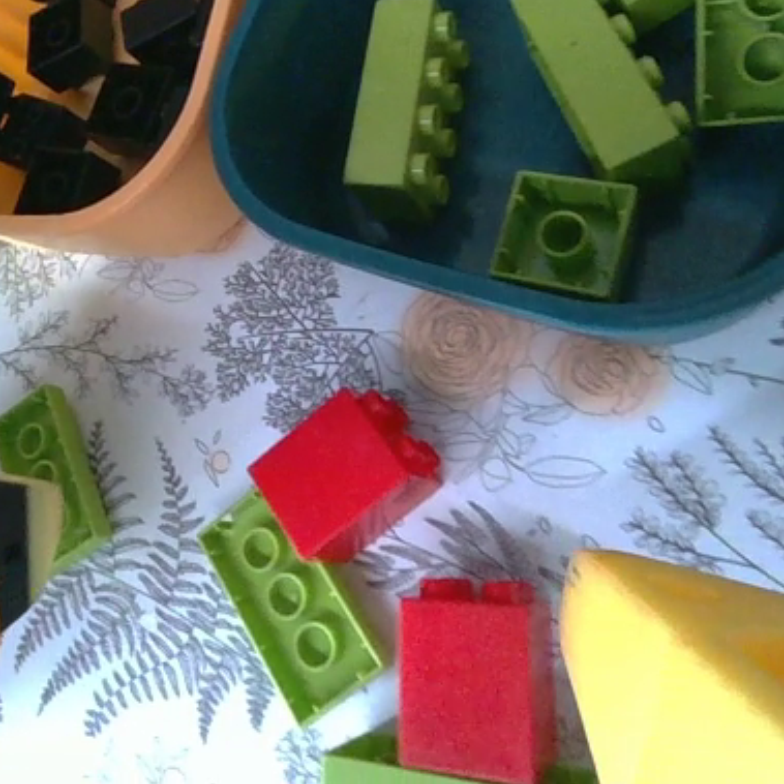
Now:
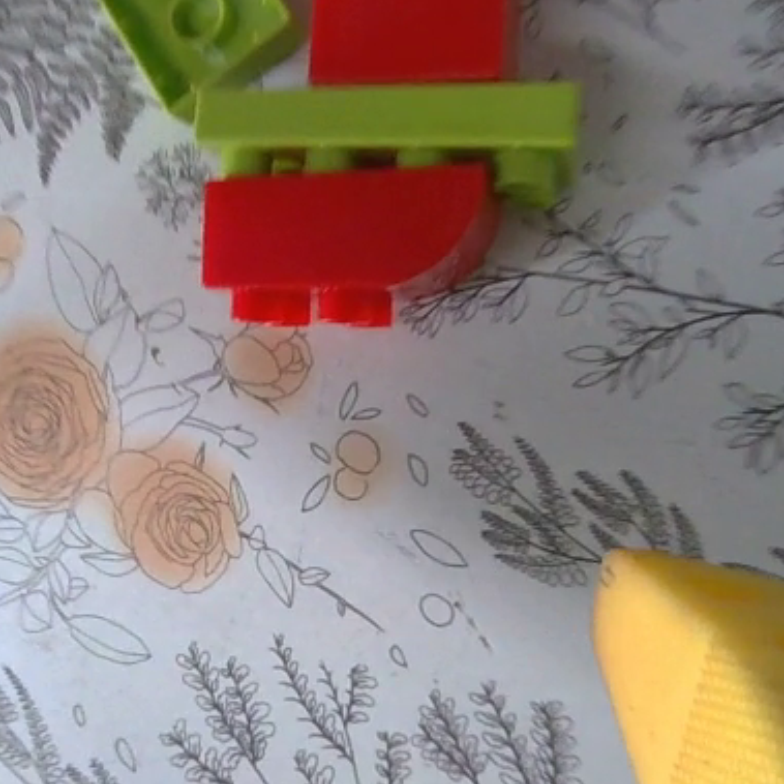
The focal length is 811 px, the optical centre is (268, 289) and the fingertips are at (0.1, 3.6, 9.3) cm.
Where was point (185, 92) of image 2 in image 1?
[311, 712]
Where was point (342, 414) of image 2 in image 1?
out of view
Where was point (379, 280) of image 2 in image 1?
out of view
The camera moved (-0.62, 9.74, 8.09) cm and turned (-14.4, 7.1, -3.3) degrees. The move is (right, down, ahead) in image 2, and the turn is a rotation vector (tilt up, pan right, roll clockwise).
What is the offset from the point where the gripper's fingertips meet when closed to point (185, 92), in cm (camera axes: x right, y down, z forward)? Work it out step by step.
In image 1: (311, 712)
Lens distortion: small
Corrected for the turn = (311, 712) rotated by (14.4, -7.1, 3.3) degrees = (194, 478)
Shift in y = 478 - 92 = 386 px
Pixels from centre = 478 - 289 = 189 px
Depth = (focal length * move down - pixels from centre * move ahead) / shift = (811 * 9.74 - 189 * 8.09) / 386 = (7899.14 - 1529.01) / 386 = 6370.13 / 386 = 16.5 cm
Right of the camera = (x - centre x) * depth / focal length = (185 - 268) * 16.5 / 811 = -1.7 cm
Down from the camera = (y - centre y) * depth / focal length = (92 - 289) * 16.5 / 811 = -4.0 cm
From the fingertips = (right, down, depth) - fingertips = (-1.7, -4.0, 16.5) - (0.1, 3.6, 9.3) = (-1.8, -7.6, 7.2) cm
Between the fingers? no
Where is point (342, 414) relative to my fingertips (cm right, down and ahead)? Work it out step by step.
In image 1: out of view, so can't triangulate
Estimated depth ~ 16.0 cm
Right of the camera = (x - centre x) * depth / focal length = (342 - 268) * 16.0 / 811 = 1.5 cm
Down from the camera = (y - centre y) * depth / focal length = (414 - 289) * 16.0 / 811 = 2.5 cm
From the fingertips = (right, down, depth) - fingertips = (1.5, 2.5, 16.0) - (0.1, 3.6, 9.3) = (1.4, -1.1, 6.7) cm
Between the fingers? no
